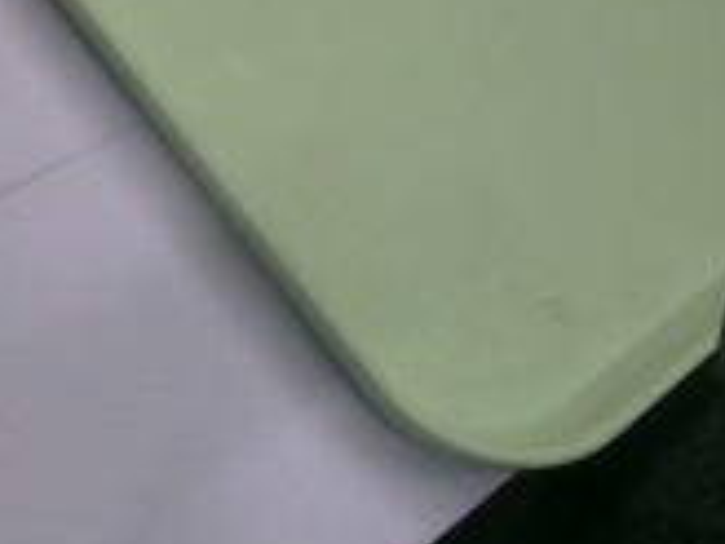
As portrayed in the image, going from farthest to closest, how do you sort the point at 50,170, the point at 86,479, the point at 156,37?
the point at 156,37
the point at 50,170
the point at 86,479

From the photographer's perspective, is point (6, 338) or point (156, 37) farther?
point (156, 37)

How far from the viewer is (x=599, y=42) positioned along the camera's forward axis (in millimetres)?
261

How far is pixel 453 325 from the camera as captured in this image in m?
0.209

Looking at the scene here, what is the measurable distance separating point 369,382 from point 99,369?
2.08 inches

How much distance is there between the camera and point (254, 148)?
0.697 feet

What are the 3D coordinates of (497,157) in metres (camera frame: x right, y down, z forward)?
(0.030, -0.027, 0.233)

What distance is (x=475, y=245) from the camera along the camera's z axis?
22.0 centimetres

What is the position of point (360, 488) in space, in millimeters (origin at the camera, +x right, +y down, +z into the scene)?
(-1, 42, 189)

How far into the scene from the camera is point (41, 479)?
168 mm

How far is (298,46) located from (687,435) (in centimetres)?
13.9

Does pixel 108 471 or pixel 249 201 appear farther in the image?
pixel 249 201

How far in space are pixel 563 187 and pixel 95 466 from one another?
0.416 ft

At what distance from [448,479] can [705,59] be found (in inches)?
5.57

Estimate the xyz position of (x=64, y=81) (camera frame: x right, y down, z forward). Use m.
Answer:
(-0.067, -0.043, 0.208)

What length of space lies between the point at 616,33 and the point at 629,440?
10.6cm

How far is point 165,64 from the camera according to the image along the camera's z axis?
215mm

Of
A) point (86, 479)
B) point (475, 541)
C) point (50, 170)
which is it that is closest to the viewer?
point (86, 479)

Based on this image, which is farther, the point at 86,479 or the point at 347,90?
the point at 347,90

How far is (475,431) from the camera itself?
0.199m

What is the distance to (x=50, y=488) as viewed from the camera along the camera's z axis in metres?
0.168

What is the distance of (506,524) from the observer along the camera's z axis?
0.828 ft

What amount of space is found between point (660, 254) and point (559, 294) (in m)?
0.030
